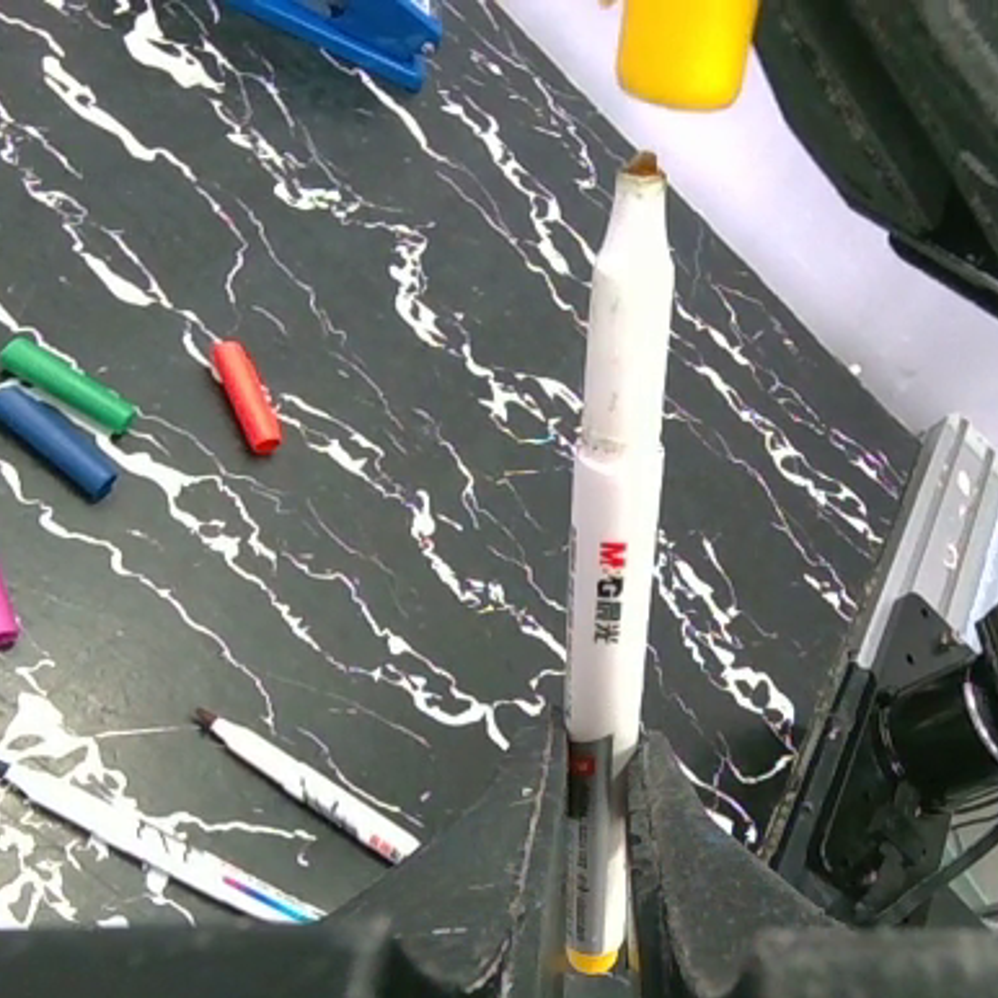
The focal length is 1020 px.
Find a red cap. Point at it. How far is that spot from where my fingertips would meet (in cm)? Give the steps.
Where the fingertips would meet: pixel (597, 756), depth ≈ 14.9 cm
Red cap: pixel (257, 420), depth ≈ 36.6 cm
Forward = object depth - fingertip depth = 36.6 - 14.9 = 21.7 cm
Right of the fingertips ≈ -12.6 cm
Down from the fingertips ≈ -9.4 cm
Distance = √(forward² + right² + down²) = √(21.7² + (-12.6)² + (-9.4)²) = 26.8 cm
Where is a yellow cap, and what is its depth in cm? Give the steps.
Location: (683, 50)
Opposite edges: (619, 55), (745, 55)
Apparent span = 745 - 619 = 126 px
Real span ≈ 1.1 cm
Depth = focal length · real span / apparent span = 1020 · 1.1 / 126 = 8.9 cm
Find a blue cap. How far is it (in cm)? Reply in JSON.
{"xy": [21, 414], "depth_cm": 31.8}
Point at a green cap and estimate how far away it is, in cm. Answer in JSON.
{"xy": [21, 360], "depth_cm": 32.4}
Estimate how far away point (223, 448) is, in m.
0.365
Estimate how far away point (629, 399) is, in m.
0.109
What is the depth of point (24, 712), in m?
0.291
